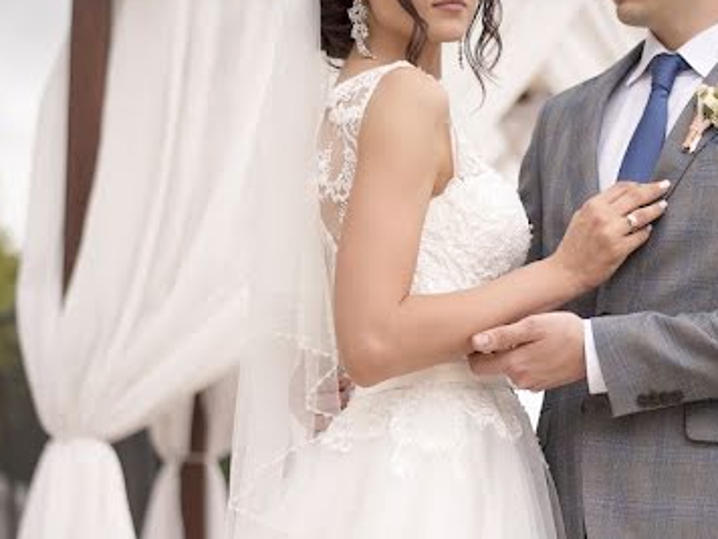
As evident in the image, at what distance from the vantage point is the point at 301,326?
10.2ft

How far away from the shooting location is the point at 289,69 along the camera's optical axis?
3223mm

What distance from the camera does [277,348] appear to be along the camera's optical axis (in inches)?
126

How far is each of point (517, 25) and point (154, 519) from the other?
3062mm

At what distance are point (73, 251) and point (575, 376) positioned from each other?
10.6ft

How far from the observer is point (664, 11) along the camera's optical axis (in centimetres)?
299

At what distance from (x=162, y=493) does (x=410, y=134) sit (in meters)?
5.16

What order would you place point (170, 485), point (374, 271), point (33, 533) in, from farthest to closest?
point (170, 485) > point (33, 533) > point (374, 271)

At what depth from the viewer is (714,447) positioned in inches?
109

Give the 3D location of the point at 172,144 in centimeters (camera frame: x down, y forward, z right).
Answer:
(-40, 573, -59)

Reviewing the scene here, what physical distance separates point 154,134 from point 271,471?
2.69 m

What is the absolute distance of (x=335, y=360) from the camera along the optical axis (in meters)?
3.09

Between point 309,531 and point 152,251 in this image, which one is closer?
point 309,531

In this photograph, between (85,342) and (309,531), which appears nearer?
(309,531)

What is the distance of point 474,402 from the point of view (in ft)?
9.69

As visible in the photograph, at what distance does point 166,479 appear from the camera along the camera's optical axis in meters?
7.78

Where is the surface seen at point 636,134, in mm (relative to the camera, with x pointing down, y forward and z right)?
(-227, 2963, 465)

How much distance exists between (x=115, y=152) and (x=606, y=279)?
10.2 feet

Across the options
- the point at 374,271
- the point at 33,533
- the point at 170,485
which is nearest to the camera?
the point at 374,271

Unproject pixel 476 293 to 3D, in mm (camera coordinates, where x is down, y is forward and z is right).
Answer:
(38, 2781, 184)

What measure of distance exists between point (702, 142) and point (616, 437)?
493 mm

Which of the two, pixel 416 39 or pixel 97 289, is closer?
pixel 416 39

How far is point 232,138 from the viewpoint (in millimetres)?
5696
